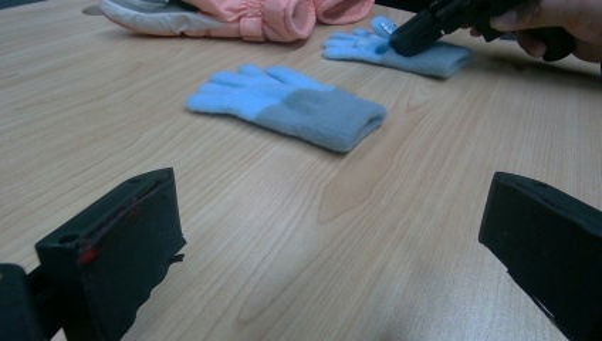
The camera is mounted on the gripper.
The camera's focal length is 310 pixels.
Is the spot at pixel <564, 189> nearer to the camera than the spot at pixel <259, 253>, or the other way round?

The spot at pixel <259, 253>

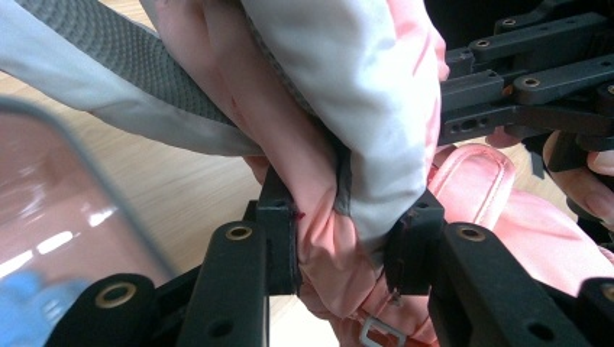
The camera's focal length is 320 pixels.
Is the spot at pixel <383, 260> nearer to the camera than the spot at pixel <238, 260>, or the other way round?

The spot at pixel <238, 260>

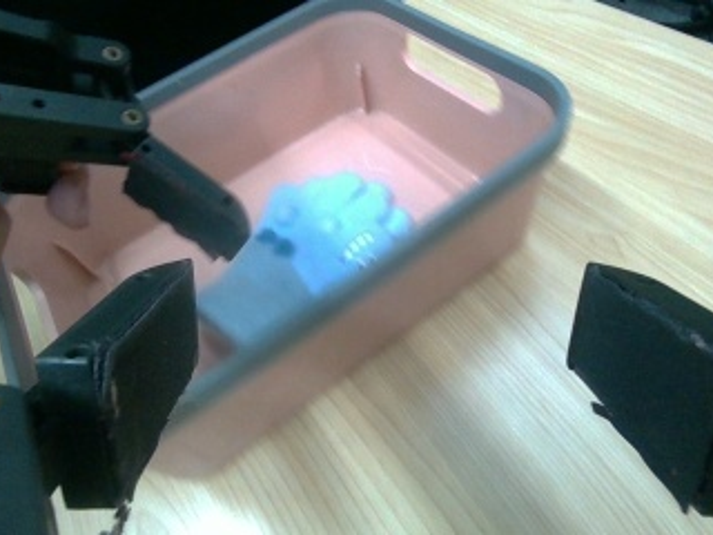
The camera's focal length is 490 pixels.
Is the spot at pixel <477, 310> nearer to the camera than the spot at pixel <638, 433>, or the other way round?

The spot at pixel <638, 433>

